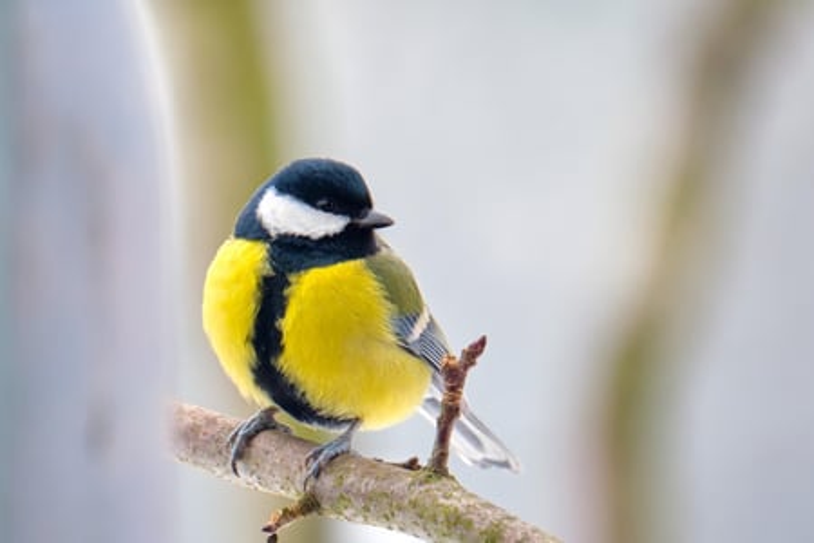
**how wide would u say the bird @ (x=326, y=321) is**
2.3 inches.

**I want to know how far the bird @ (x=326, y=321) is from the camera.**
21.4 inches.

